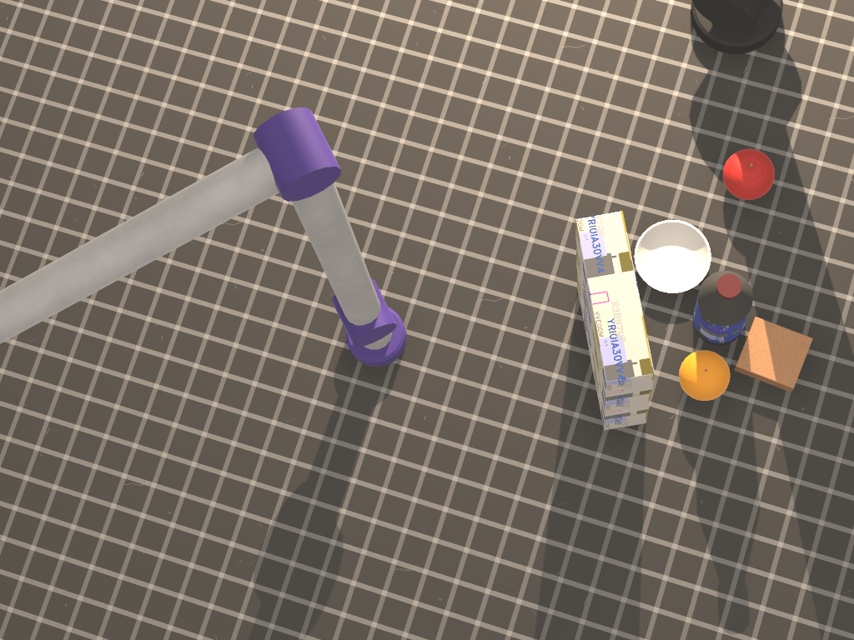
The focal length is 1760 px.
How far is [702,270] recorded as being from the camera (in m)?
2.323

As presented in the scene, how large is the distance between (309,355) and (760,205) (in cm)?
63.7

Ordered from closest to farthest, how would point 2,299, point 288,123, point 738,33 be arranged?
point 288,123
point 2,299
point 738,33

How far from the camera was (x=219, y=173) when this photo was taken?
5.397 feet

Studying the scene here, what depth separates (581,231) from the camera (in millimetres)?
2034

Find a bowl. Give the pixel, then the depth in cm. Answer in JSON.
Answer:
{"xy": [672, 256], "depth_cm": 234.4}

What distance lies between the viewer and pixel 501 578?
226.9cm

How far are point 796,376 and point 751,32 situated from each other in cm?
45.7

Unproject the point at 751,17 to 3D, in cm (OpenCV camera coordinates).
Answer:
(42.2, -39.2, 228.0)

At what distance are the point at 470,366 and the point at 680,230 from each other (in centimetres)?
33.3

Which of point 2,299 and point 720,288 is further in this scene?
point 720,288

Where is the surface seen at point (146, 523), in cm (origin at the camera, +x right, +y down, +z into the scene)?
(-37.2, 27.0, 232.8)

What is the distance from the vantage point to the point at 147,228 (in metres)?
1.670

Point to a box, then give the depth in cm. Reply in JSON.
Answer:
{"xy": [773, 354], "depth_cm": 227.7}

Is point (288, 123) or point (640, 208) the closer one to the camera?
point (288, 123)

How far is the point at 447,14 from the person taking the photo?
245.7 centimetres

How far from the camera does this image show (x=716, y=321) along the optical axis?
7.186ft

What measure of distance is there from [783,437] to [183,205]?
0.967 m

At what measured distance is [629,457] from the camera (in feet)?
7.516
